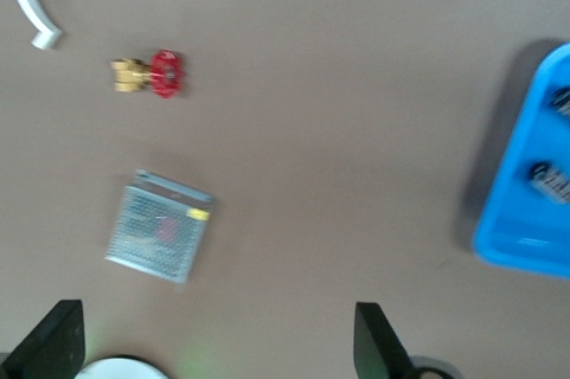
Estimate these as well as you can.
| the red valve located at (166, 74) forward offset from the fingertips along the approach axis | 13 inches |
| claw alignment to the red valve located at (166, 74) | left 3 inches, then up 5 inches |
